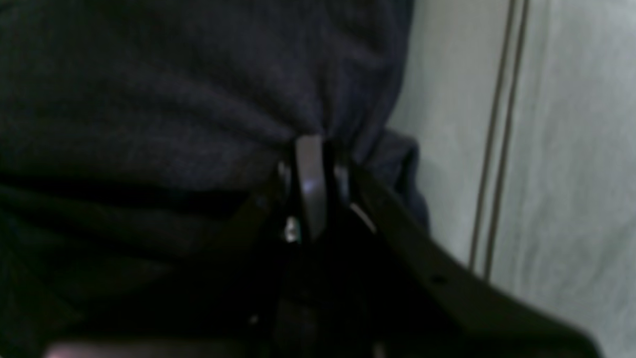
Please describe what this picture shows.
The picture shows a rumpled dark cloth lying on a pale grey-green surface with a pair of darker lines, while blurred dark shapes, possibly part of a gripper, appear near the bottom.
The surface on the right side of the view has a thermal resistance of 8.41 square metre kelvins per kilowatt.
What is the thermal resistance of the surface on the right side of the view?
8.41 square metre kelvins per kilowatt
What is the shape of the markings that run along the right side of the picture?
They are long, narrow, nearly straight parallel lines.
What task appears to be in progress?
Handling or gripping a piece of cloth
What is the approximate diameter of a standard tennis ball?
About 6.7 centimetres
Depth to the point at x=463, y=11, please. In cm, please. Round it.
14 cm
